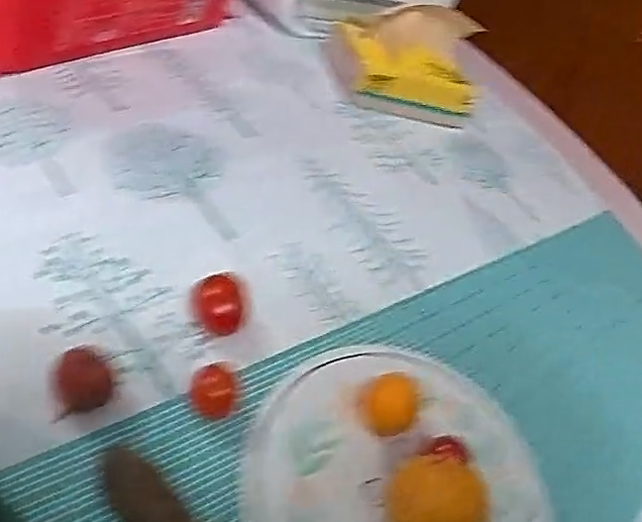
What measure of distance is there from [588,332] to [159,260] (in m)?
0.357

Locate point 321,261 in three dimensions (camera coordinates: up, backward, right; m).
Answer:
(0.000, -0.412, 0.000)

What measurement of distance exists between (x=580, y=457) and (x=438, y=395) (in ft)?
0.406

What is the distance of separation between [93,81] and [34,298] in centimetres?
23.5

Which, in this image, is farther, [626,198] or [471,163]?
[626,198]

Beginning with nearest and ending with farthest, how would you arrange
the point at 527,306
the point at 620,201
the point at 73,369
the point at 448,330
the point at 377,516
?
the point at 73,369, the point at 377,516, the point at 448,330, the point at 527,306, the point at 620,201

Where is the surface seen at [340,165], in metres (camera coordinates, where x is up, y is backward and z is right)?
(0.078, -0.498, 0.017)

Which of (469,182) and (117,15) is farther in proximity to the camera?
(469,182)

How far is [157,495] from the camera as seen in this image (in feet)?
0.768

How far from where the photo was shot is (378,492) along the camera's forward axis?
12.16 inches

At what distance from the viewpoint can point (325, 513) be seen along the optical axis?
28.9cm

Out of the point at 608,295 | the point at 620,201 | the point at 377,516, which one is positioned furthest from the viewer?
the point at 620,201

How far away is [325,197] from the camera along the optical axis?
46.1 cm

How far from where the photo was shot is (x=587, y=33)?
1818 mm

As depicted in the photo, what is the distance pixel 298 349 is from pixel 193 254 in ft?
0.290

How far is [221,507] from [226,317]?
0.338 feet

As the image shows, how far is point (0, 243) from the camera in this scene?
12.75 inches

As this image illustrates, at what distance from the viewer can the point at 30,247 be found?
12.99 inches

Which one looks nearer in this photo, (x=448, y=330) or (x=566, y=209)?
(x=448, y=330)

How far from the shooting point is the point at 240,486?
0.922 feet

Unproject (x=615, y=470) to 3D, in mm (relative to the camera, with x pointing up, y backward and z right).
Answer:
(-140, -396, 226)

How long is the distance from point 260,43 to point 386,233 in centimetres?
27.6

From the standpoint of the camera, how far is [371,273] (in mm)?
422
